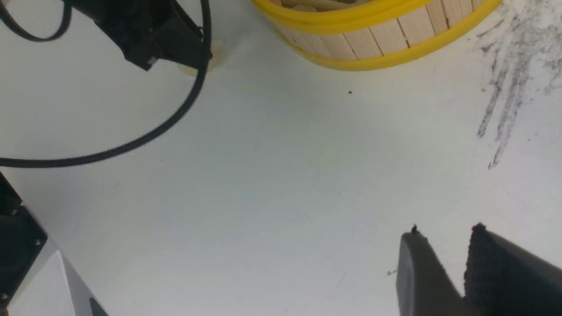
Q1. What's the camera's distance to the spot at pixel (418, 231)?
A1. approximately 10.4 inches

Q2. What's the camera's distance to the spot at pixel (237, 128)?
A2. approximately 14.4 inches

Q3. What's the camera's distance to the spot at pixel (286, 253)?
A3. approximately 12.1 inches

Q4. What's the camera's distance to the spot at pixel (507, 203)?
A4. approximately 9.6 inches

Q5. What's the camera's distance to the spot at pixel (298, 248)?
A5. approximately 11.9 inches

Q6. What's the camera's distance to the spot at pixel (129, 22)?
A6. approximately 11.9 inches

